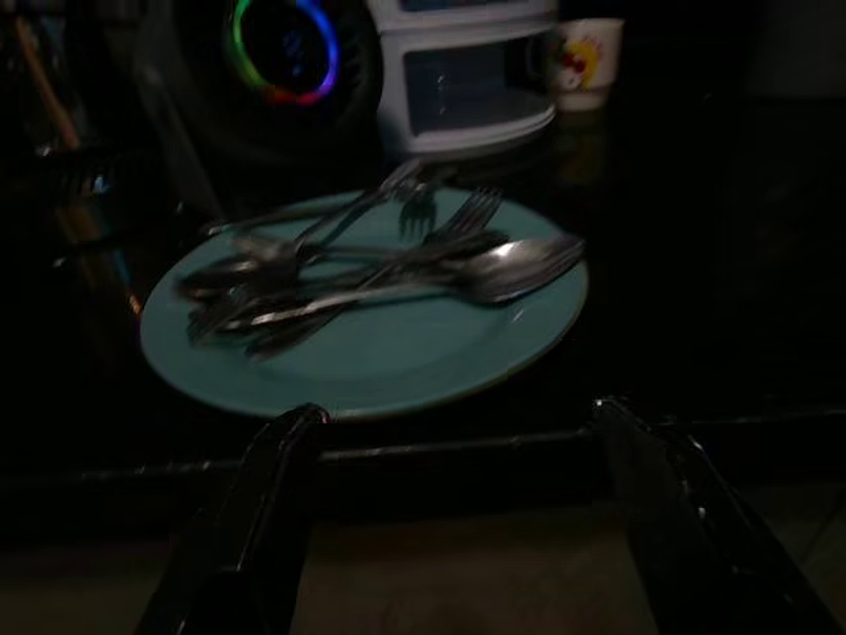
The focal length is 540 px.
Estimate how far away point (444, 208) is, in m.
0.352
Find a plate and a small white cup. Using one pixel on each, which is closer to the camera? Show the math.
Plate: at (403, 356), depth ≈ 24.4 cm
Small white cup: at (586, 52), depth ≈ 57.0 cm
Depths: 24.4 < 57.0
Closer: plate
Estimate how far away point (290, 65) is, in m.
0.360
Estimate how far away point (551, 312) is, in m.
0.238
